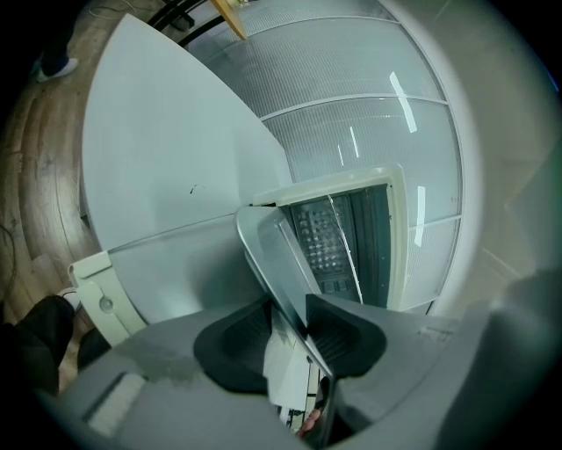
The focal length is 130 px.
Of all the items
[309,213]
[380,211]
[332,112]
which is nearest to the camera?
[380,211]

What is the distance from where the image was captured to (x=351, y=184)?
17.7cm

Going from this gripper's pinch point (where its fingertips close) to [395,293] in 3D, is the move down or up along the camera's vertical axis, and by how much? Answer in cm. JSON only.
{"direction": "down", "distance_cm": 7.9}

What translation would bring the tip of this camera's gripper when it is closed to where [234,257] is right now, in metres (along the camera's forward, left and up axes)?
(0.065, 0.078, 0.011)

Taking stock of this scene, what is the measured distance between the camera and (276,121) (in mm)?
830

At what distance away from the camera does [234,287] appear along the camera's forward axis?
16.2cm

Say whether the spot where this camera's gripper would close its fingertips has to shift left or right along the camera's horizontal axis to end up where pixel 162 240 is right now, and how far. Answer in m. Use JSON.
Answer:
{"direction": "left", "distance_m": 0.112}

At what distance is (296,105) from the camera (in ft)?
2.492

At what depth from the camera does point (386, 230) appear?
20.5 cm

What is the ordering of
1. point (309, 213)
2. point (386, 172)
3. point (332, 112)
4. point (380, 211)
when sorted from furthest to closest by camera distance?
point (332, 112)
point (309, 213)
point (380, 211)
point (386, 172)

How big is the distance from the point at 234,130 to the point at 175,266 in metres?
0.281

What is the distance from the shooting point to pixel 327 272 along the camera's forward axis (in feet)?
1.540

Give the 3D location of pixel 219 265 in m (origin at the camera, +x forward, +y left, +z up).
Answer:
(0.146, 0.078, -0.046)

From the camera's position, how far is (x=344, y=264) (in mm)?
447

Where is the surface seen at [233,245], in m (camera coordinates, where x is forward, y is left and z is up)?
(0.179, 0.073, -0.026)

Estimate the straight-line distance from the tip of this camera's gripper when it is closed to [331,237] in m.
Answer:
0.364

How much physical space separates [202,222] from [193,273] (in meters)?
0.056

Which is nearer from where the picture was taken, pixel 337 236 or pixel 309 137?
pixel 337 236

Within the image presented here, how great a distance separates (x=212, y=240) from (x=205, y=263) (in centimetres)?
2.9

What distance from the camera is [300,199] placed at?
0.201 metres

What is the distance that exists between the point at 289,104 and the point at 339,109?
14.33 inches

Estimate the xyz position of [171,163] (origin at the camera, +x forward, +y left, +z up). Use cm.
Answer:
(10.3, 11.5, 6.5)

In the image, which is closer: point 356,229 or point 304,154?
point 356,229

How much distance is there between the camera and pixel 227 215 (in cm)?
18.0

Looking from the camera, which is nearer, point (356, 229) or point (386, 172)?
point (386, 172)

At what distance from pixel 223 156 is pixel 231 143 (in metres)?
0.050

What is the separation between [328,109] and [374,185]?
37.89 inches
